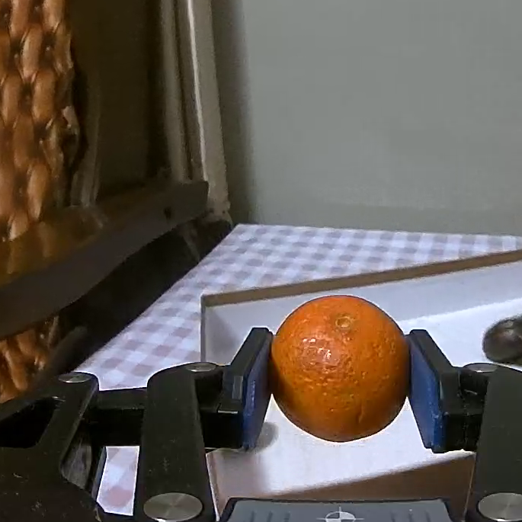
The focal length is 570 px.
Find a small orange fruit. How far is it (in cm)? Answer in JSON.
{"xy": [338, 358], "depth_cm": 12.7}
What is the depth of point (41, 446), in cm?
6.9
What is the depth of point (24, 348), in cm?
55.7
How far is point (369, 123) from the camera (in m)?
0.67
